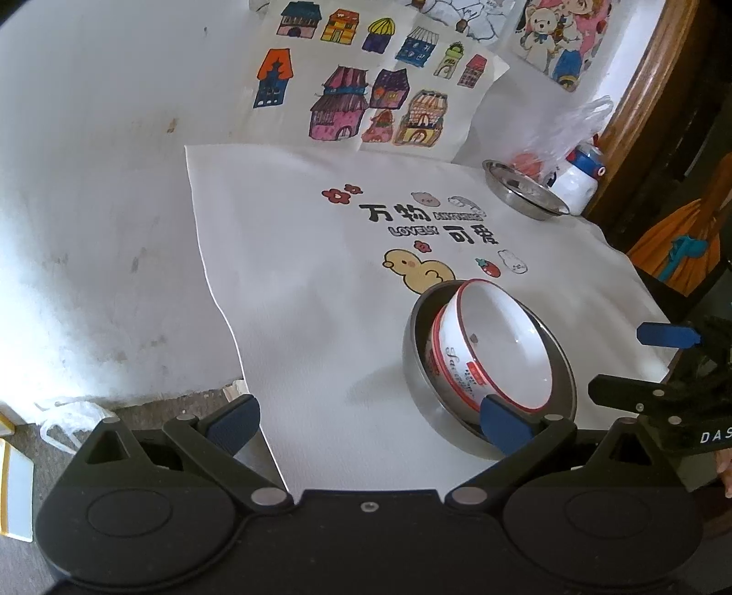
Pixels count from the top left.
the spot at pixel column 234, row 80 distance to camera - 0.309 m
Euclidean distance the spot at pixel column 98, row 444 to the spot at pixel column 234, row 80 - 0.401 m
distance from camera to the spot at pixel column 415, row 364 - 0.178 m
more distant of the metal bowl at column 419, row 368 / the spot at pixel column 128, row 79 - the spot at pixel column 128, row 79
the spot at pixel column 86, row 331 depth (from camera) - 0.460 m
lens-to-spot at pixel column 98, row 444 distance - 0.065 m
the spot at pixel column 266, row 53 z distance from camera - 0.298 m
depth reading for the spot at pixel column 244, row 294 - 0.232 m
